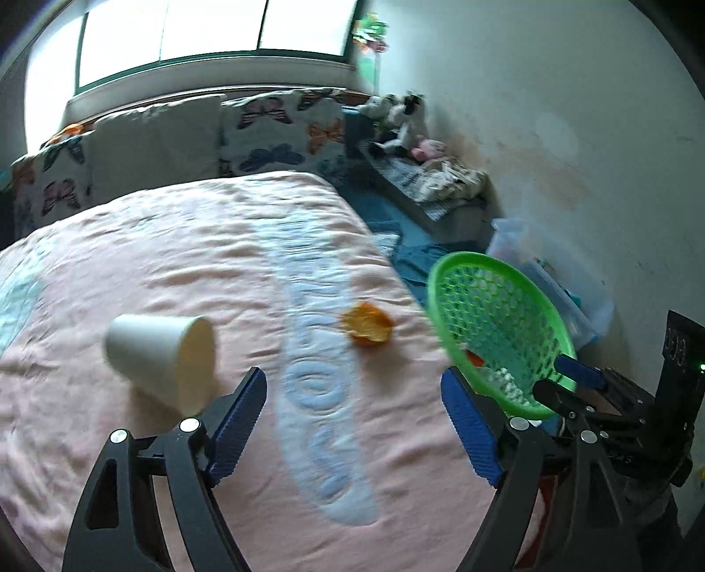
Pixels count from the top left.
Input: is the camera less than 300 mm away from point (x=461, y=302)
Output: no
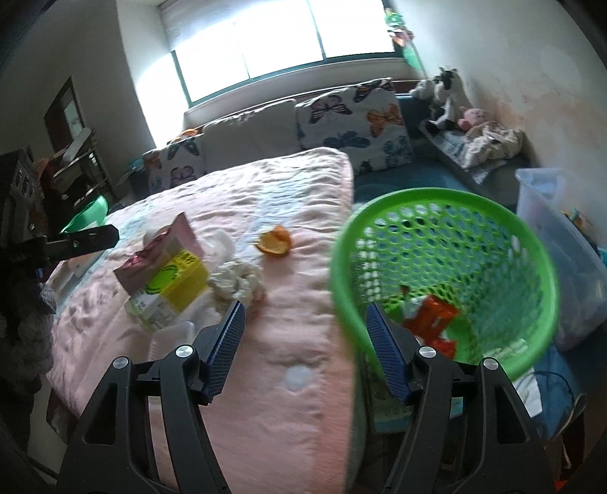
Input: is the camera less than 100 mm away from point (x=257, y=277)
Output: no
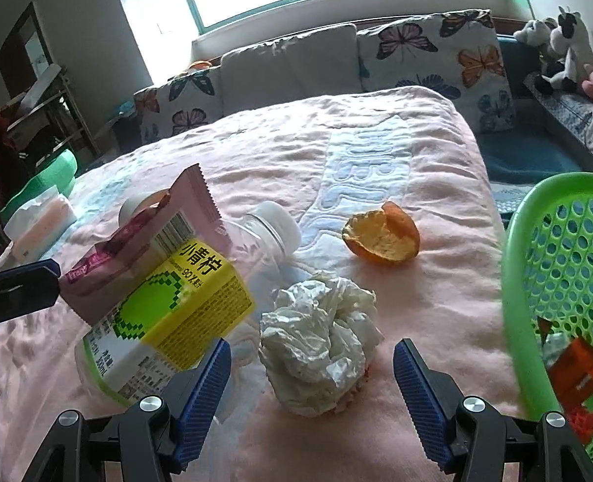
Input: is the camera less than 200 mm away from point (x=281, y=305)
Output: yes
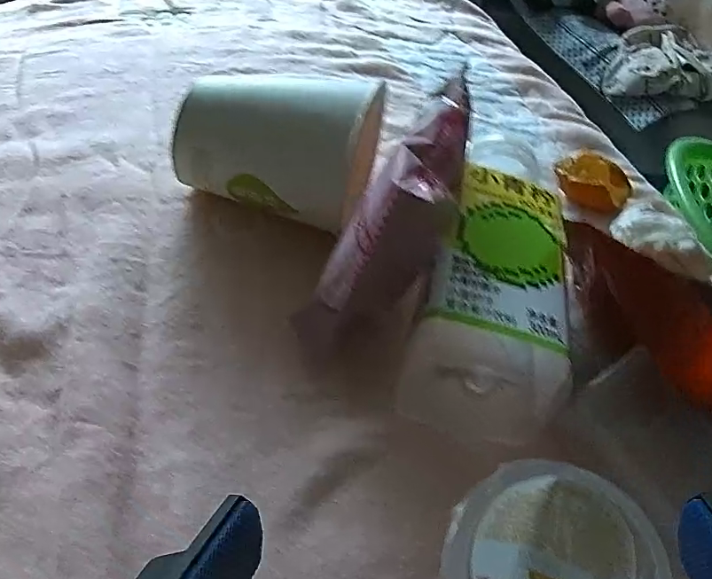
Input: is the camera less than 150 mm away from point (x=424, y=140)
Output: no
